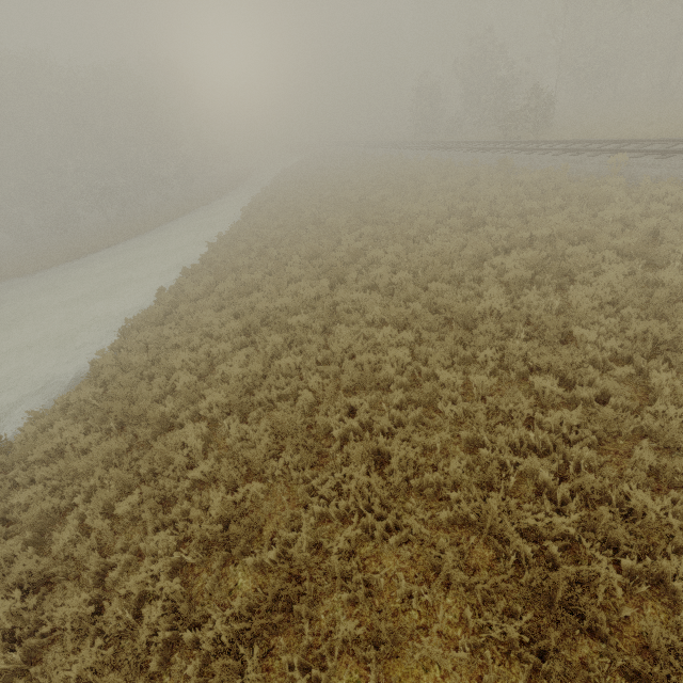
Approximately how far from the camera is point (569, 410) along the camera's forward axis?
19.3 ft

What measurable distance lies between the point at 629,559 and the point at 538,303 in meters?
5.88

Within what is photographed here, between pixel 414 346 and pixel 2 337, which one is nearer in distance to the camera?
pixel 414 346

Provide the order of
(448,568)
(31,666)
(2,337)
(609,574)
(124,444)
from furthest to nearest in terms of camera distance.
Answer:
(2,337)
(124,444)
(31,666)
(448,568)
(609,574)

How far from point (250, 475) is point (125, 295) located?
16545 millimetres

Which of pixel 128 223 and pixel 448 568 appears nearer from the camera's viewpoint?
pixel 448 568

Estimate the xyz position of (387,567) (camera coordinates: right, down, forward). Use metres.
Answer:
(0.62, 3.02, 4.57)

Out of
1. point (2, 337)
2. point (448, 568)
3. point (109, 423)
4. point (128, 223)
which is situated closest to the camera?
point (448, 568)

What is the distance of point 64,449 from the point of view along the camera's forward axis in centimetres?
747

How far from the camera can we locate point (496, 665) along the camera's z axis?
3561 mm

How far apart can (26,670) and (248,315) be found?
25.9 feet

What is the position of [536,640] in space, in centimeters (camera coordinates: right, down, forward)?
(203, 312, 356)

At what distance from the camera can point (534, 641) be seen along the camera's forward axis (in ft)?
11.9

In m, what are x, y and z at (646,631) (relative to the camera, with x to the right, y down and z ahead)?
(2.97, 2.82, 3.33)

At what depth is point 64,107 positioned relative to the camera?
3384cm

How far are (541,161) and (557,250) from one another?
1103 centimetres

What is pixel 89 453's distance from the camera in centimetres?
768

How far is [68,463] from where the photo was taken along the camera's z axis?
23.3 feet

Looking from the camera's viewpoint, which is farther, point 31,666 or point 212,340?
point 212,340

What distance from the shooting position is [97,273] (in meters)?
23.9
